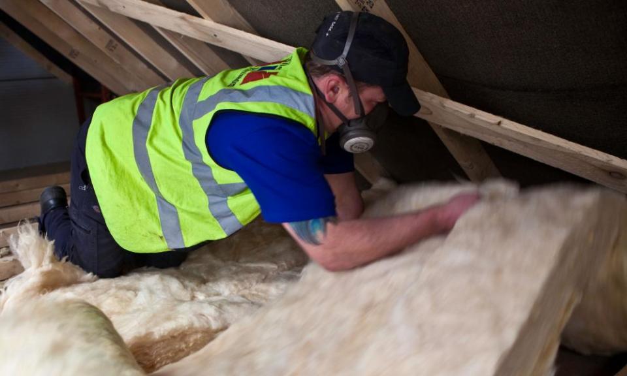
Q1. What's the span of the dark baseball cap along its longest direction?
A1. 0.28 m.

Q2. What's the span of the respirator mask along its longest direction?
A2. 0.34 m.

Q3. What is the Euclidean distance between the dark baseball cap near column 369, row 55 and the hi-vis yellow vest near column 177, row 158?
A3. 0.53 m.

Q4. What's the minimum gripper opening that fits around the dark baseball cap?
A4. 0.15 m.

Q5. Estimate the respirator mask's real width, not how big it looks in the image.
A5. 0.14 m.

